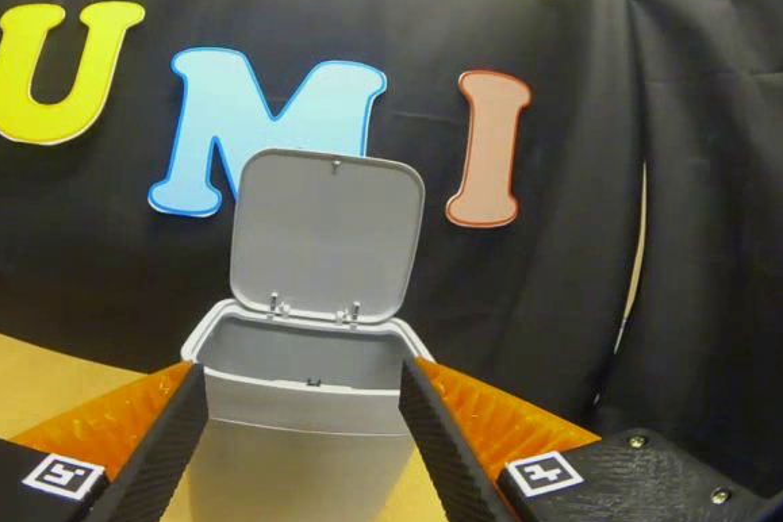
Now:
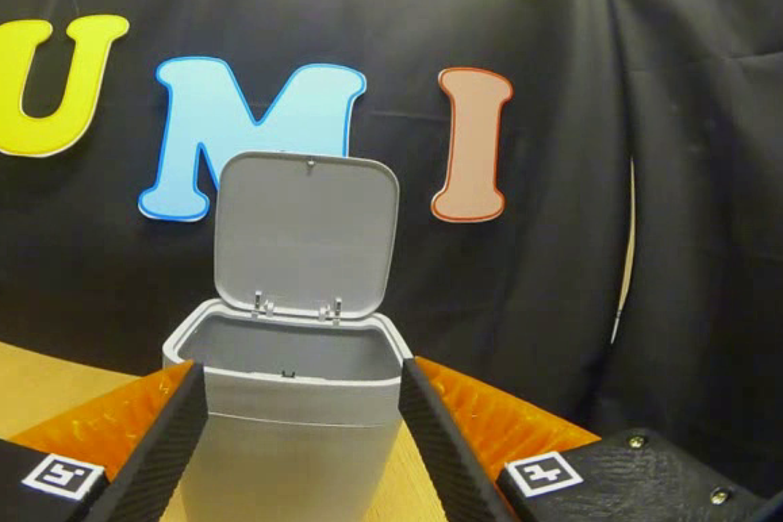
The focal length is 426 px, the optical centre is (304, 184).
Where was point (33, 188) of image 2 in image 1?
[39, 177]
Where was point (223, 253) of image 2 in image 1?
[240, 252]
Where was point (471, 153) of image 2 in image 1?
[488, 157]
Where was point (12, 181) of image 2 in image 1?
[18, 169]
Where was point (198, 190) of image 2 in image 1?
[210, 184]
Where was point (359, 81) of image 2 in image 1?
[379, 80]
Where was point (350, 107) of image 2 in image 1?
[370, 106]
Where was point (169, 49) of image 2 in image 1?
[186, 39]
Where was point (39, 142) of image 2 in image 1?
[47, 129]
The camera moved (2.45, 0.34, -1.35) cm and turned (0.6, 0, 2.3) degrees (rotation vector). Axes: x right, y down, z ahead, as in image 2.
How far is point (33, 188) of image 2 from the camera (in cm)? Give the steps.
Match in image 1: (39, 177)
Lens distortion: too large to triangulate
Depth ≈ 65.5 cm
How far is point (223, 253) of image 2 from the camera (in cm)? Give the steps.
Match in image 1: (240, 252)
Lens distortion: too large to triangulate
Depth ≈ 45.2 cm
